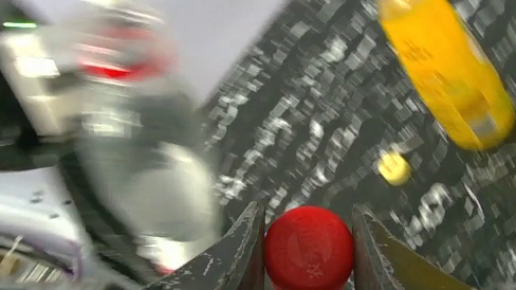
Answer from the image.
Pick the bigger one in real life: the orange juice bottle or the yellow cap at pixel (x=392, y=167). The orange juice bottle.
Using the orange juice bottle as the anchor, say whether the red cap at pixel (x=308, y=242) is right or left of it in the image. Left.
Seen from the camera, does the orange juice bottle have to move closer or farther to get over to the red cap at pixel (x=308, y=242)? Closer.
